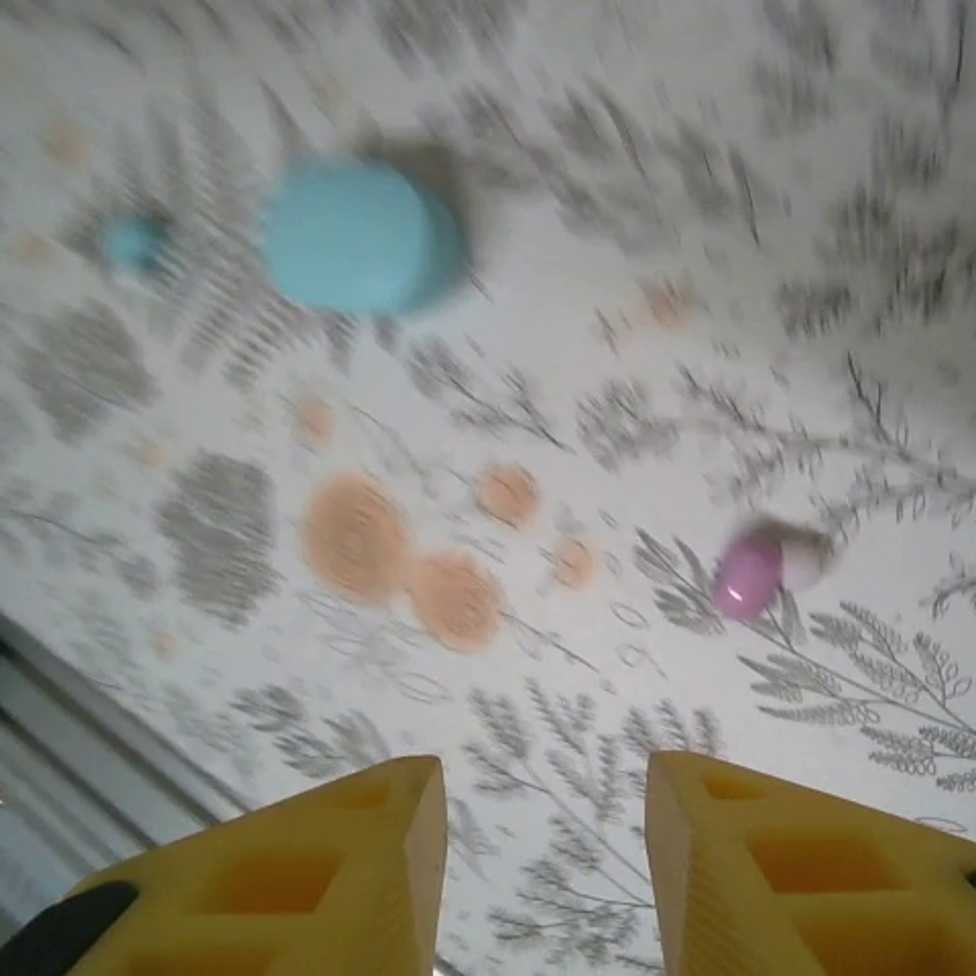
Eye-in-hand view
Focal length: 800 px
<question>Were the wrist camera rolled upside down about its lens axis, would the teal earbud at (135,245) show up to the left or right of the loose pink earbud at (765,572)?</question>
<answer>right</answer>
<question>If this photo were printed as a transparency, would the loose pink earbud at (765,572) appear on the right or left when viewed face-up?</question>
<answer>right</answer>
